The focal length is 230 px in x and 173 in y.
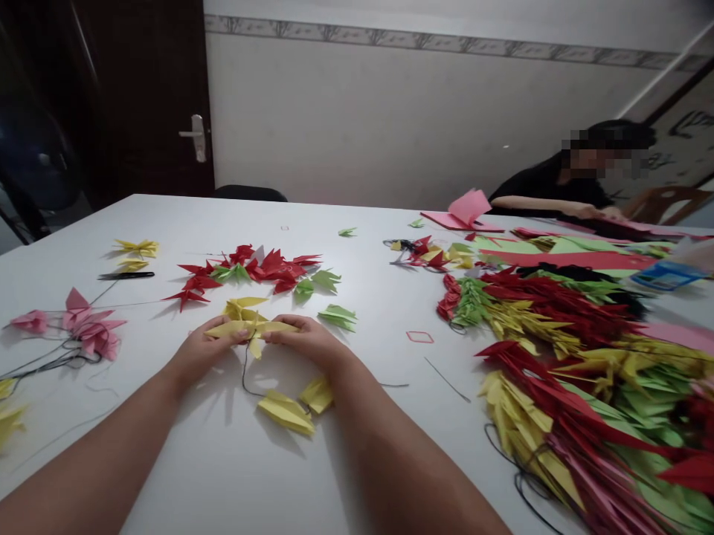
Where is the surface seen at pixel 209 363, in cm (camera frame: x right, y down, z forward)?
(-16.9, 15.6, 24.2)

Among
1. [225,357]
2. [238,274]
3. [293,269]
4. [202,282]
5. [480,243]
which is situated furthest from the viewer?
[480,243]

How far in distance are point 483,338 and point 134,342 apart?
56.7 centimetres

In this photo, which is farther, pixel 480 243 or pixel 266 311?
pixel 480 243

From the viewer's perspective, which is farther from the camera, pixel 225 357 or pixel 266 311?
pixel 266 311

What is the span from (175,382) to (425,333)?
393mm

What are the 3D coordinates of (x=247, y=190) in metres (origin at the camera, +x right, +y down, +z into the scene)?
(-0.618, -0.618, 1.278)

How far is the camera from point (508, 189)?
1708 mm

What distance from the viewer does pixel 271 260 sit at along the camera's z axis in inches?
19.88

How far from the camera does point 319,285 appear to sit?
1.633ft

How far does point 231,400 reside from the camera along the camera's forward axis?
24.9 centimetres

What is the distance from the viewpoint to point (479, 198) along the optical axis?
1.119 meters

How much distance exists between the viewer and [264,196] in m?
1.243

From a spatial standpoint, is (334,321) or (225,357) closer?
(225,357)

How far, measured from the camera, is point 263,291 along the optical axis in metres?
0.433

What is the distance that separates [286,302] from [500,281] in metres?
0.450

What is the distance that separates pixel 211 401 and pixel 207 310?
7.06 inches

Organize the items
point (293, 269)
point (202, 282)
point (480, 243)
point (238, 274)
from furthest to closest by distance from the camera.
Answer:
1. point (480, 243)
2. point (293, 269)
3. point (238, 274)
4. point (202, 282)

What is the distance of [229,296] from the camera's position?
39.8 centimetres

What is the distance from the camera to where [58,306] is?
0.247 metres

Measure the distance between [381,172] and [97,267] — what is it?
2049 mm

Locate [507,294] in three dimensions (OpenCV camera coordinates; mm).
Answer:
(260, 67, 575)

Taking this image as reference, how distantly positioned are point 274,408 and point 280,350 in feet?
0.306
